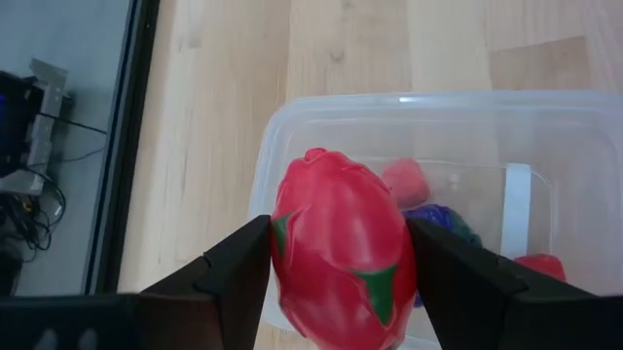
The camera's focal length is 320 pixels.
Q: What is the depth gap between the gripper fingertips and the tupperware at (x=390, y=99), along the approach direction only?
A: Estimated 3.3in.
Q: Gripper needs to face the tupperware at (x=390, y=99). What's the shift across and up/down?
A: 1.3in to the right and 1.4in up in the gripper's own frame.
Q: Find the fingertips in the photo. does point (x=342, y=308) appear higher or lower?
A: In the photo, point (x=342, y=308) appears lower than the fingertips.
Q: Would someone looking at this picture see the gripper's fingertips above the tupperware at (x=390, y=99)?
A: No.
